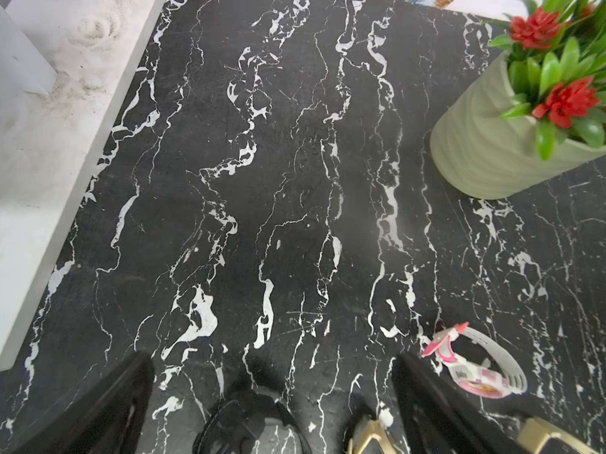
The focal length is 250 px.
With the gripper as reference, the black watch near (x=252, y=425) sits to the left.
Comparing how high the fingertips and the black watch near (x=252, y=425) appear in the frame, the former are higher.
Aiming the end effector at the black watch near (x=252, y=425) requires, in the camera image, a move down.
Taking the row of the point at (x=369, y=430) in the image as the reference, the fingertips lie above it.
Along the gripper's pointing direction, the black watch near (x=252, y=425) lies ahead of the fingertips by 23 mm.
